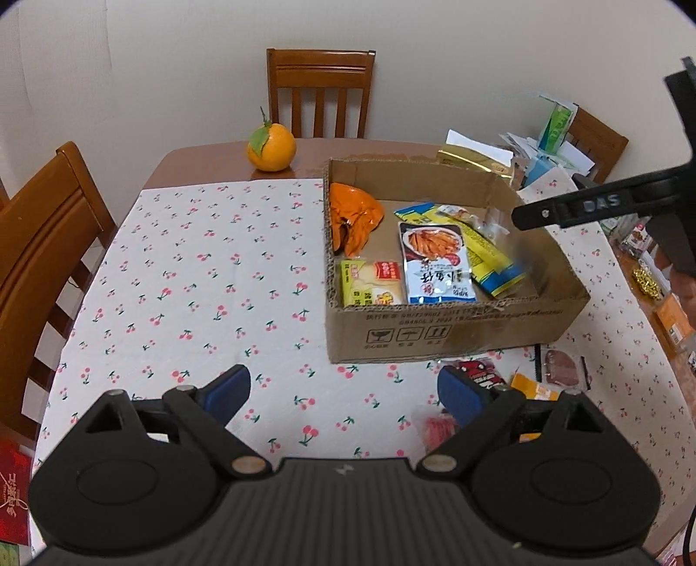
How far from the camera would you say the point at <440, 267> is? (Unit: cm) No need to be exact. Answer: 32
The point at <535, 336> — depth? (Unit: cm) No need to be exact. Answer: 28
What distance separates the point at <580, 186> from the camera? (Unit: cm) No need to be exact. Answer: 45
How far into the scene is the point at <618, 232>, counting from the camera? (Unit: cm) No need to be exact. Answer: 46
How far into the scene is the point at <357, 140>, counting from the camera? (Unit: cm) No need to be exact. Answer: 61
